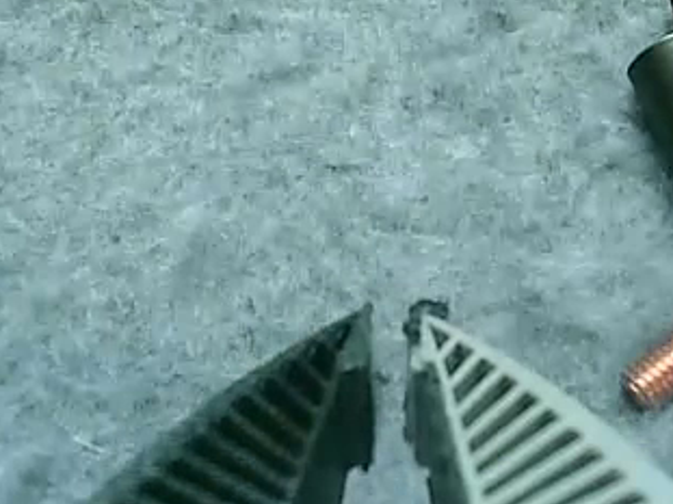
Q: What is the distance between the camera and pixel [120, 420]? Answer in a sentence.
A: The estimated depth of pixel [120, 420] from the camera is 19cm.
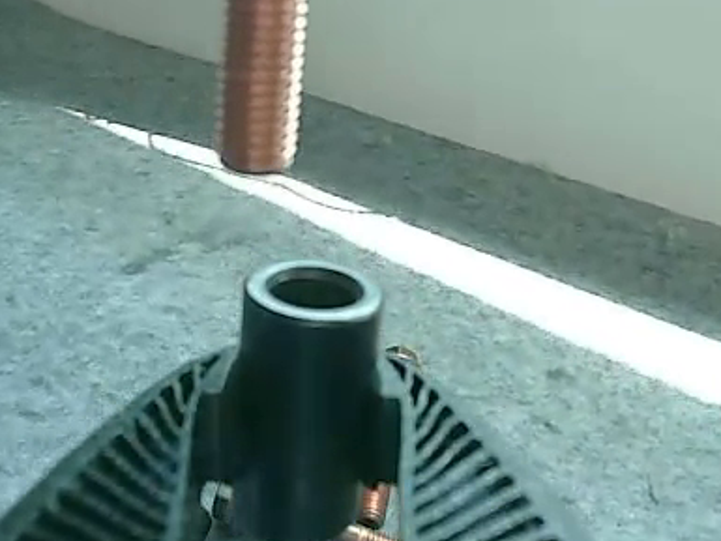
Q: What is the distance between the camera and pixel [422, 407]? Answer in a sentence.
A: The estimated depth of pixel [422, 407] from the camera is 11cm.
